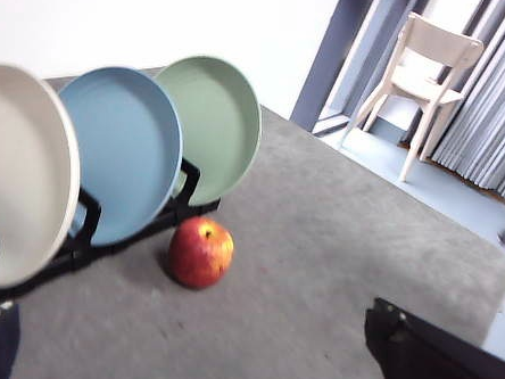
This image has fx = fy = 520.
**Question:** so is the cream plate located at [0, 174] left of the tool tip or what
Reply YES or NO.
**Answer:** YES

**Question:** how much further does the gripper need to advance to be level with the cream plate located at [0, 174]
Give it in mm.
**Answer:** 383

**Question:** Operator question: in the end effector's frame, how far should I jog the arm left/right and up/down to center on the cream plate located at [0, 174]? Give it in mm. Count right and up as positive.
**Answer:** (-195, -73)

